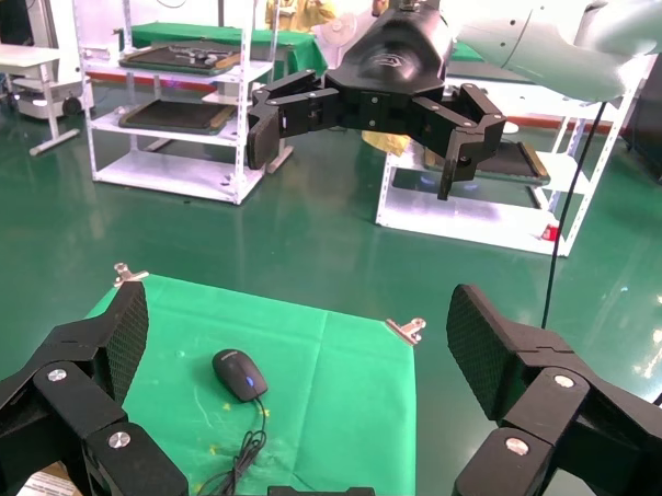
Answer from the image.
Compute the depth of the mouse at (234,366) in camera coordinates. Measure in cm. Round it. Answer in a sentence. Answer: The distance from the camera to the mouse at (234,366) is 75 centimetres.
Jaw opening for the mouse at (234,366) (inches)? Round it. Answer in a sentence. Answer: The physical width of the mouse at (234,366) comes out to 2 inches.
